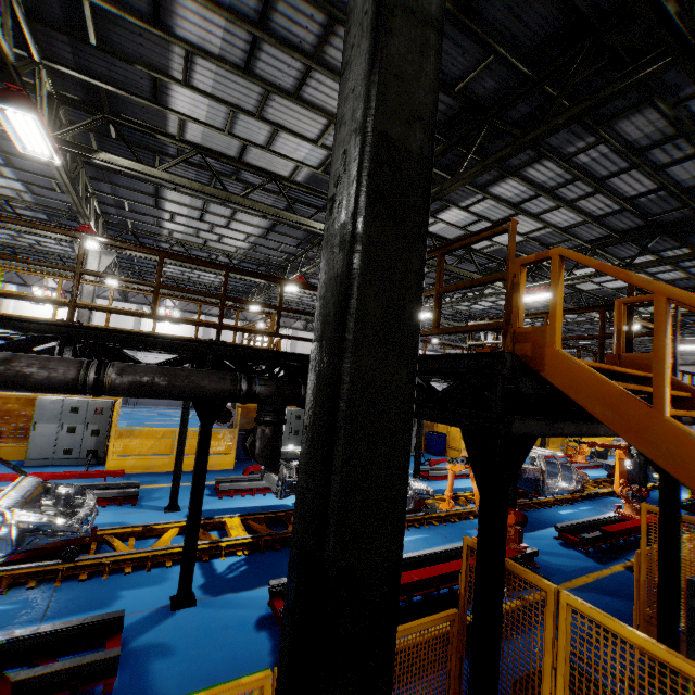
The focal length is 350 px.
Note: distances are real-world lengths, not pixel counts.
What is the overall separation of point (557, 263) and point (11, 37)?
27.3ft

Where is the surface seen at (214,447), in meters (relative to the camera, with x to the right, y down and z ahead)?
(-4.92, 3.71, 12.84)

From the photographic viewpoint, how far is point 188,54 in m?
6.04

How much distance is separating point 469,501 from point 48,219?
20020mm

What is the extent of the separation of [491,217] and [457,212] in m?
1.10

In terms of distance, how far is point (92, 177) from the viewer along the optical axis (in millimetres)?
10648

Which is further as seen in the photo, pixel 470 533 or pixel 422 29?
pixel 470 533

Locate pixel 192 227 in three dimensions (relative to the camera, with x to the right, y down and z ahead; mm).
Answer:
(-6120, -4745, 13742)

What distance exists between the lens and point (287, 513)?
8945mm

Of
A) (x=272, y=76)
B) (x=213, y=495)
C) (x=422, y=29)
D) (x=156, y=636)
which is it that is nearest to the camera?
(x=422, y=29)

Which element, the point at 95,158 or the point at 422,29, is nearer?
the point at 422,29

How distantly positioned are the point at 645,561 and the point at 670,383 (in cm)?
348

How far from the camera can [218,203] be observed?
453 inches

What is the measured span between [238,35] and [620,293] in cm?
1873

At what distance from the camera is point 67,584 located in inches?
225

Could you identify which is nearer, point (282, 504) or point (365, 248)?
point (365, 248)

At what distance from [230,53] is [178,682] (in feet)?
30.5

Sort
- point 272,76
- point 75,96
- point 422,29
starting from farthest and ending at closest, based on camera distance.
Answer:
point 75,96 > point 272,76 > point 422,29

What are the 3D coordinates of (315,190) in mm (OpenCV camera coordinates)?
(-929, -4551, 10078)

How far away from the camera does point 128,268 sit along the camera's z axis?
20734 mm

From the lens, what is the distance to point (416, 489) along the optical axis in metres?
9.34

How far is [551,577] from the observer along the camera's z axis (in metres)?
7.45

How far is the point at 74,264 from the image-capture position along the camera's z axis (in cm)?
2128
